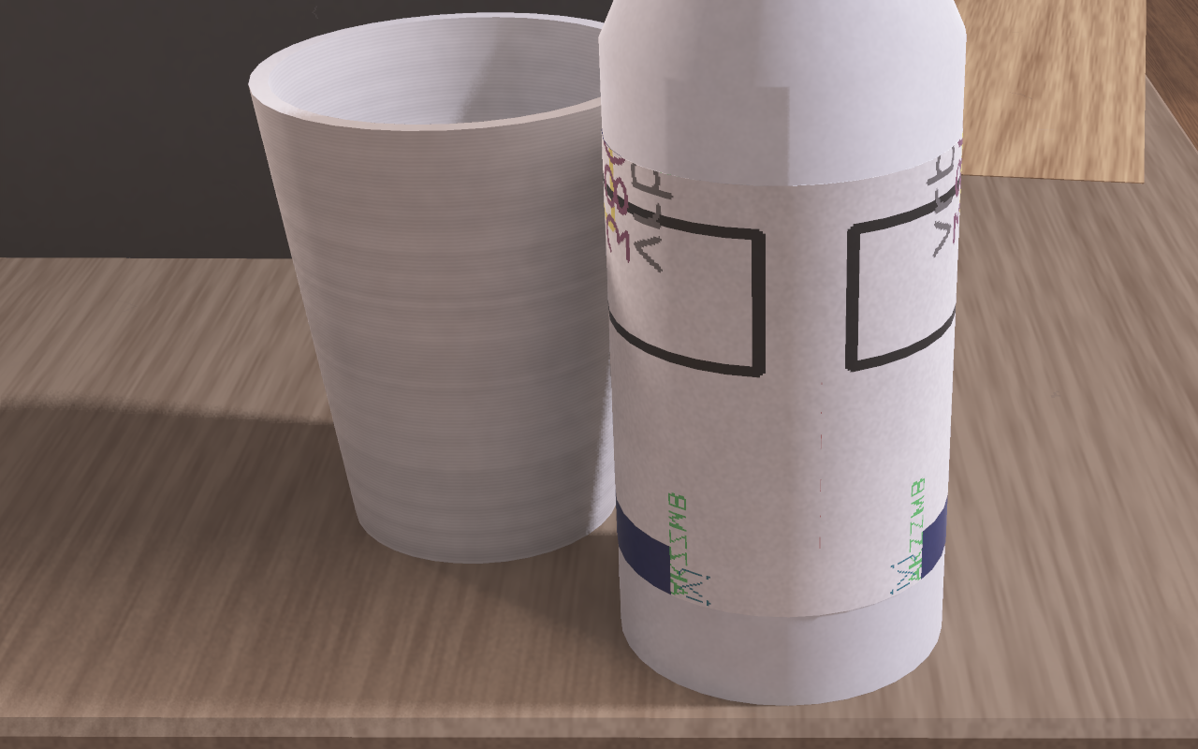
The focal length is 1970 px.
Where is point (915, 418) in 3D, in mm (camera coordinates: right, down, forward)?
(44, 6, 272)

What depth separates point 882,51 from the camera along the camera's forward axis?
247 mm

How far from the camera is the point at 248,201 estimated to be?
0.447m

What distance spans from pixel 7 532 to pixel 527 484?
94 mm

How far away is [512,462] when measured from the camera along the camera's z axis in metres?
0.314

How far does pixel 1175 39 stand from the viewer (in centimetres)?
376.0

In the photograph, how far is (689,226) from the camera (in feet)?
0.844

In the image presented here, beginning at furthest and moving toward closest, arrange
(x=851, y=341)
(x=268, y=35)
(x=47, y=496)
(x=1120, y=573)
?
(x=268, y=35)
(x=47, y=496)
(x=1120, y=573)
(x=851, y=341)

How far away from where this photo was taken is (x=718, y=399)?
0.266 m

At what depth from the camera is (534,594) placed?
0.315 metres

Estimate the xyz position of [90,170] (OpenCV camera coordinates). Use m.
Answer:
(-0.116, -0.046, 0.448)

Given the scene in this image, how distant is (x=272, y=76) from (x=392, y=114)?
0.103 feet

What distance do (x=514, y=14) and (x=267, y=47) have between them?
0.109m

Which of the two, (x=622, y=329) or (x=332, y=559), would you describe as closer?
(x=622, y=329)

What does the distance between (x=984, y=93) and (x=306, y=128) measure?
0.299 m

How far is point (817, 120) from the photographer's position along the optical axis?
247mm

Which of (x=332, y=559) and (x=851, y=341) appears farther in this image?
(x=332, y=559)
